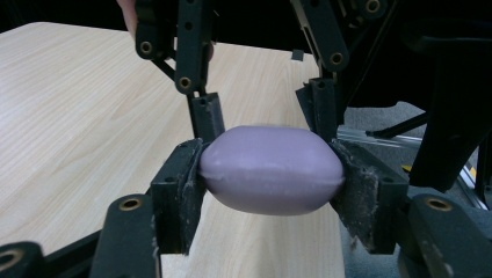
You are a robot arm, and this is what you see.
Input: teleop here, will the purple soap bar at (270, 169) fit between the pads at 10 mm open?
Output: Nope.
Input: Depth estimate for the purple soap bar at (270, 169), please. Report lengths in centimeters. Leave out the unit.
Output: 7.6
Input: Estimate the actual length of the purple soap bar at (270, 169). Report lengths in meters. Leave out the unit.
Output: 0.047
